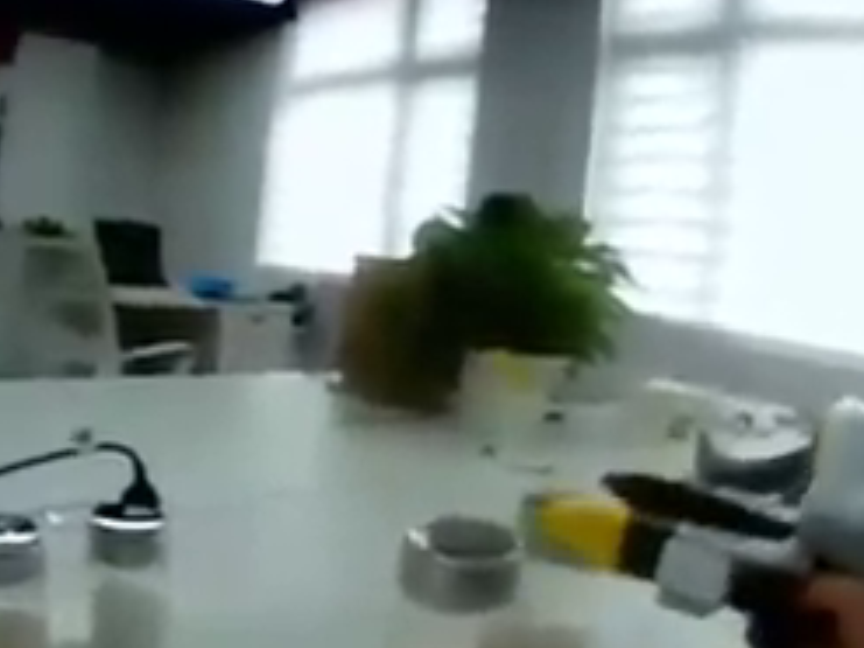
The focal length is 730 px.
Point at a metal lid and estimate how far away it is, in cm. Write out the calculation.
Position in the image: (459, 565)
Edges: (400, 563), (519, 563)
Span in pixels = 519 − 400 = 119 px
Physical span ≈ 5.1 cm
Depth = focal length × physical span ÷ span in pixels = 730 × 5.1 ÷ 119 = 31.3 cm
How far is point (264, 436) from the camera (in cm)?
96.9
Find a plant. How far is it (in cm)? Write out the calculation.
Position in the image: (519, 278)
Edges: (425, 282), (628, 272)
Span in pixels = √((628 − 425)² + (282 − 272)²) = 203 px
Physical span ≈ 32.1 cm
Depth = focal length × physical span ÷ span in pixels = 730 × 32.1 ÷ 203 = 115.4 cm
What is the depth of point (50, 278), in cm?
202.9
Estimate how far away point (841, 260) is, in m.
2.068
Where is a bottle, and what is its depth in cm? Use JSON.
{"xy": [124, 530], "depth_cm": 36.5}
